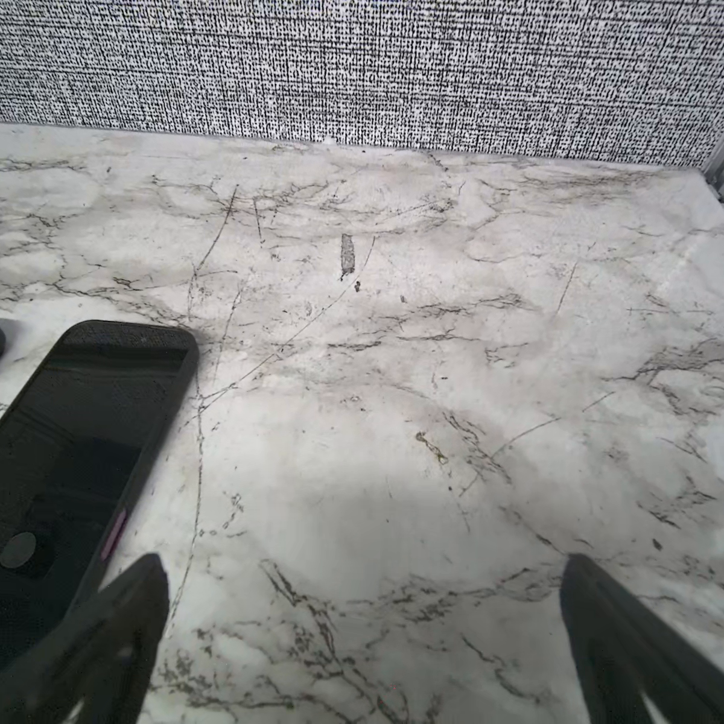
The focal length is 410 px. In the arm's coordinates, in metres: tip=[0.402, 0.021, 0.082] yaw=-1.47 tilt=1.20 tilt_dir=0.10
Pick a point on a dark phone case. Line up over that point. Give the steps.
Dark phone case: pixel (130, 333)
Spot straight below the gripper: (359, 637)
Gap right in the image ≈ -0.126 m
Gap up in the image ≈ 0.129 m
Image right, in the arm's axes = (cos(yaw), sin(yaw)) = (cos(-1.47), sin(-1.47)) = (0.101, -0.995)
Image up, in the arm's axes = (-sin(yaw), cos(yaw)) = (0.995, 0.101)
Move = gap right × image right + gap up × image up = -0.126 × (0.101, -0.995) + 0.129 × (0.995, 0.101) = (0.116, 0.138) m
Goal = tip + move = (0.402, 0.021) + (0.116, 0.138) = (0.518, 0.159) m
Distance to move = √(0.116² + 0.138²) = 0.180 m
Lined up to begin with (within 0.02 m)? 0.180 ≥ 0.02, so no
